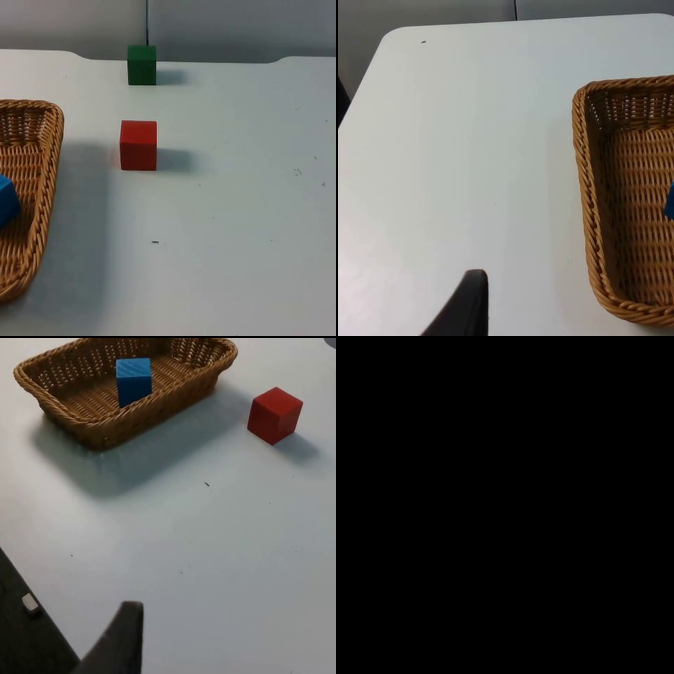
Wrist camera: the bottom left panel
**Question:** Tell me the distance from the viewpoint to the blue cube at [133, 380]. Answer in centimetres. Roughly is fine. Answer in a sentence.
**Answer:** It's about 61 cm away.

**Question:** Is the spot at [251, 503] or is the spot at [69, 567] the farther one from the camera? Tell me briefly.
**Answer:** Farther: the spot at [251, 503]

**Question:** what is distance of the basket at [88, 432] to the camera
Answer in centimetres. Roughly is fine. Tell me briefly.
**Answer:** Approximately 54 cm.

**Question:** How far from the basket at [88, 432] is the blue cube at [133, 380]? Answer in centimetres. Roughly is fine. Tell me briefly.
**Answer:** Looks like 12 cm.

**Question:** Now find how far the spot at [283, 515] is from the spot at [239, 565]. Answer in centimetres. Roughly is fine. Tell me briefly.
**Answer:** Best guess: 10 cm.

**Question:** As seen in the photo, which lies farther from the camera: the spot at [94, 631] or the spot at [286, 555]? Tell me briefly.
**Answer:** The spot at [286, 555], I'd say.

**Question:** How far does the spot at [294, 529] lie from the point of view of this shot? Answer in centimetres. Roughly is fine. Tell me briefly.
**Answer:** Somewhere near 50 cm.

